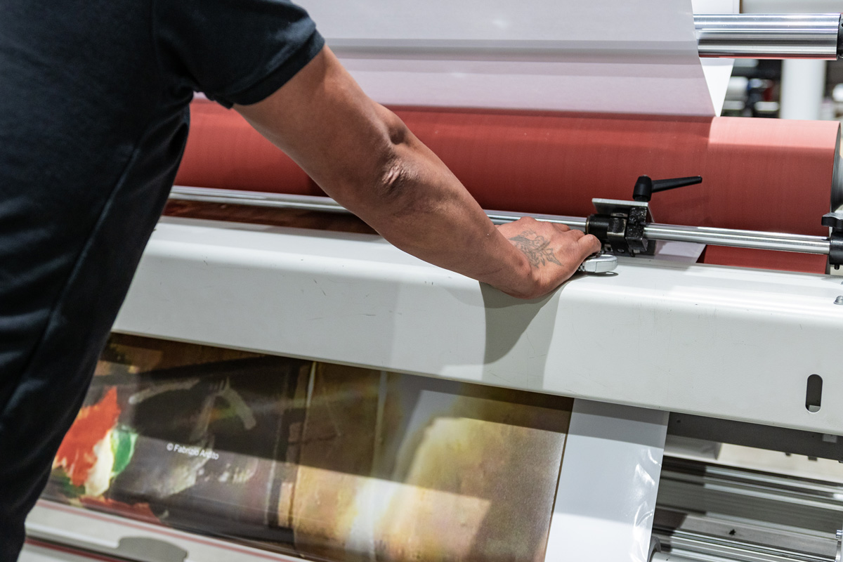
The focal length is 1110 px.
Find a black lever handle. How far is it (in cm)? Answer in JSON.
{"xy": [659, 185], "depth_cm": 160.1}
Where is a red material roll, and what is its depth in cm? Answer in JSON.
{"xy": [581, 167], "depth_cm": 171.9}
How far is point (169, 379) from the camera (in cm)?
187.2
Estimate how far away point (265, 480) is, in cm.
175.9
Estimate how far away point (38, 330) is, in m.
1.171
